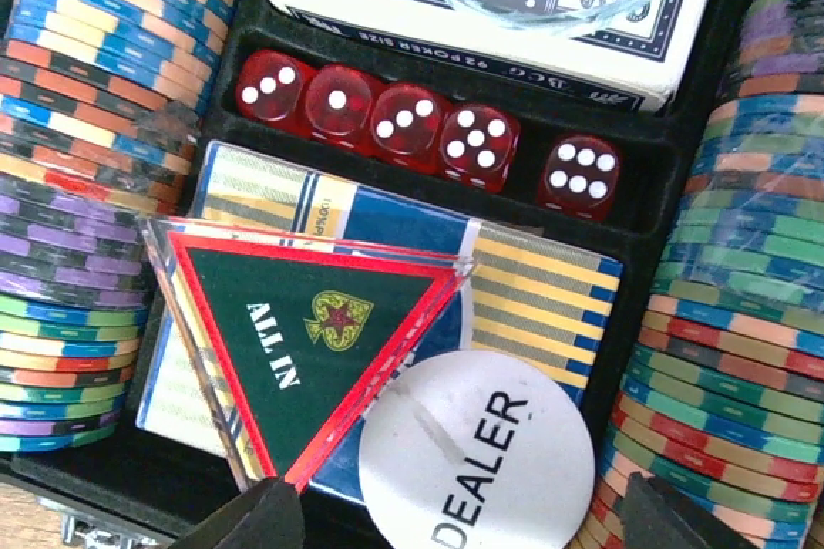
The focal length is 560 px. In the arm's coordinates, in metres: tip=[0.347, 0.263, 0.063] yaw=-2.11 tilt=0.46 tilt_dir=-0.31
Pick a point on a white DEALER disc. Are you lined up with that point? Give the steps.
White DEALER disc: at (476, 464)
Going straight down, the gripper lands at: (467, 494)
Offset right in the picture ≈ 0.001 m
Offset up in the picture ≈ 0.005 m
Picture right, in the arm's axes = (cos(yaw), sin(yaw)) = (cos(-2.11), sin(-2.11)) = (-0.513, -0.858)
Picture up, in the arm's axes = (-sin(yaw), cos(yaw)) = (0.858, -0.513)
Move = offset right × picture right + offset up × picture up = 0.001 × (-0.513, -0.858) + 0.005 × (0.858, -0.513) = (0.004, -0.003) m
New position = tip + move = (0.347, 0.263) + (0.004, -0.003) = (0.351, 0.260) m
Distance to move = √(0.004² + (-0.003)²) = 0.005 m
Lined up (within 0.02 m)? 0.005 < 0.02, so yes
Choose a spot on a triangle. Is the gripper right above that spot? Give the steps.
Triangle: at (308, 326)
Going straight down, the gripper lands at: (467, 494)
Offset right in the picture ≈ -0.033 m
Offset up in the picture ≈ 0.032 m
Picture right, in the arm's axes = (cos(yaw), sin(yaw)) = (cos(-2.11), sin(-2.11)) = (-0.513, -0.858)
Picture up, in the arm's axes = (-sin(yaw), cos(yaw)) = (0.858, -0.513)
Move = offset right × picture right + offset up × picture up = -0.033 × (-0.513, -0.858) + 0.032 × (0.858, -0.513) = (0.044, 0.012) m
New position = tip + move = (0.347, 0.263) + (0.044, 0.012) = (0.391, 0.275) m
Distance to move = √(0.044² + 0.012²) = 0.046 m
Lined up (within 0.02 m)? 0.046 ≥ 0.02, so no
